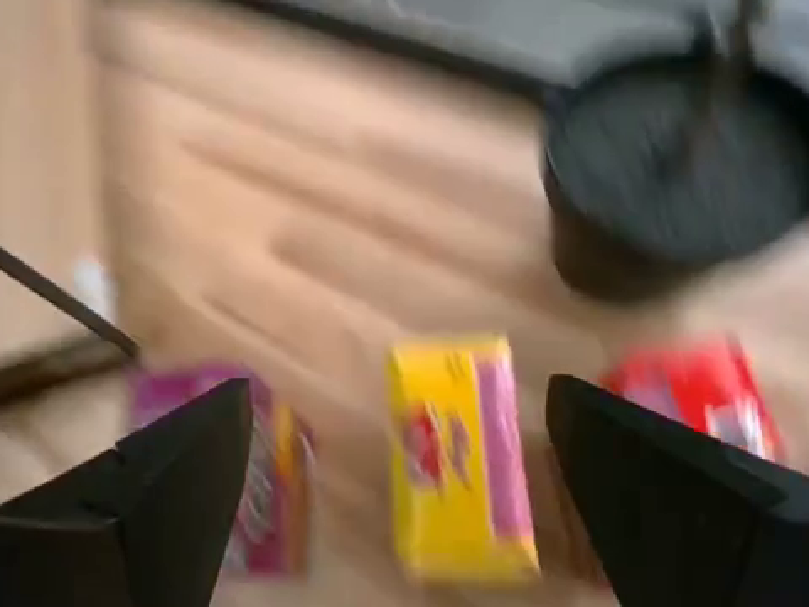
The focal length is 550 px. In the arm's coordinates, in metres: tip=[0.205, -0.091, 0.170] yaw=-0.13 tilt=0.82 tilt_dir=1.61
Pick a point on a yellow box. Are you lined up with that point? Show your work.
Yellow box: at (460, 454)
Where the gripper would land if lowered straight down: (428, 453)
Offset right in the image ≈ 0.009 m
Offset up in the image ≈ -0.001 m
Image right, in the arm's axes = (cos(yaw), sin(yaw)) = (cos(-0.13), sin(-0.13)) = (0.992, -0.130)
Image up, in the arm's axes = (-sin(yaw), cos(yaw)) = (0.130, 0.992)
Move = offset right × image right + offset up × image up = 0.009 × (0.992, -0.130) + (-0.001) × (0.130, 0.992) = (0.009, -0.002) m
Target = tip + move = (0.205, -0.091) + (0.009, -0.002) = (0.214, -0.093) m
Length of the move = √(0.009² + (-0.002)²) = 0.009 m
Lined up (within 0.02 m)? 0.009 < 0.02, so yes
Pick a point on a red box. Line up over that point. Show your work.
Red box: at (690, 392)
Where the gripper would land if lowered straight down: (428, 453)
Offset right in the image ≈ 0.080 m
Offset up in the image ≈ 0.016 m
Image right, in the arm's axes = (cos(yaw), sin(yaw)) = (cos(-0.13), sin(-0.13)) = (0.992, -0.130)
Image up, in the arm's axes = (-sin(yaw), cos(yaw)) = (0.130, 0.992)
Move = offset right × image right + offset up × image up = 0.080 × (0.992, -0.130) + 0.016 × (0.130, 0.992) = (0.081, 0.005) m
Target = tip + move = (0.205, -0.091) + (0.081, 0.005) = (0.286, -0.086) m
Length of the move = √(0.081² + 0.005²) = 0.081 m
Lined up to begin with (within 0.02 m)? 0.081 ≥ 0.02, so no
